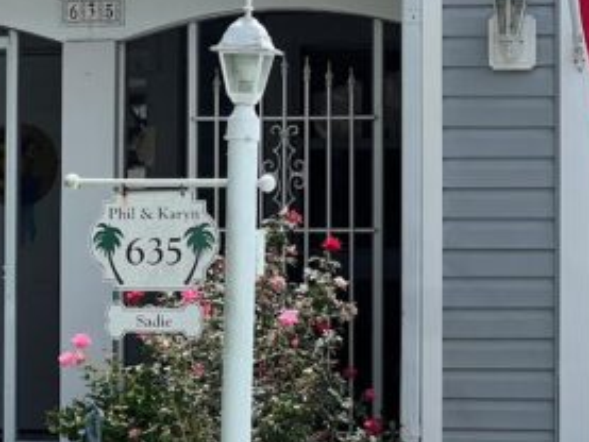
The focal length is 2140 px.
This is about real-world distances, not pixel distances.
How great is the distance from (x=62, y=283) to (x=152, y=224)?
4.11m

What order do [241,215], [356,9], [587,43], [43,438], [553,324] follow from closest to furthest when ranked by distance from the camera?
[241,215], [587,43], [553,324], [356,9], [43,438]

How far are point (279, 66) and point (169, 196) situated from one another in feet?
13.1

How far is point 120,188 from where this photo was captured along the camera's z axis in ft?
22.6

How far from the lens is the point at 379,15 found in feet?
34.5

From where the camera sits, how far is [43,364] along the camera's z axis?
13.0 m

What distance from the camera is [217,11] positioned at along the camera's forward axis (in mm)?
10667

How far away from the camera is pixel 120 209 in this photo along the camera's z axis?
680 cm

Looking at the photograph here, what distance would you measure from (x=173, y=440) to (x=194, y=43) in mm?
2632

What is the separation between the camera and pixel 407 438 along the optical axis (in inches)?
357

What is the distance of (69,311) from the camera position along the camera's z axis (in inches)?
424

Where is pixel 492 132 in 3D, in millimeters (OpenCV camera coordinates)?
(833, -371, 8992)

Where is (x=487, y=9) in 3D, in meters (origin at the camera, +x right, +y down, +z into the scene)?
(0.82, -0.89, 9.01)

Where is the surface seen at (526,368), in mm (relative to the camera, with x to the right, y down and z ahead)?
(972, 619, 8950)

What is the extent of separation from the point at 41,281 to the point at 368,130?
125 inches

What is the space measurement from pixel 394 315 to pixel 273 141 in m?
1.06

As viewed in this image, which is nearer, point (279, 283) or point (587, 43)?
point (587, 43)

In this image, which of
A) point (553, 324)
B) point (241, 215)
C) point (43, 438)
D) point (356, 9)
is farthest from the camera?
point (43, 438)

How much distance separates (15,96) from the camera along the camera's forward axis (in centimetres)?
1088

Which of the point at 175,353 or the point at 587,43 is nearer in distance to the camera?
the point at 587,43

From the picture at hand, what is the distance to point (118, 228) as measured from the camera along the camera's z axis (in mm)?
6806

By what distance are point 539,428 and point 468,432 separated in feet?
0.96

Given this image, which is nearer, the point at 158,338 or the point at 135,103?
the point at 158,338
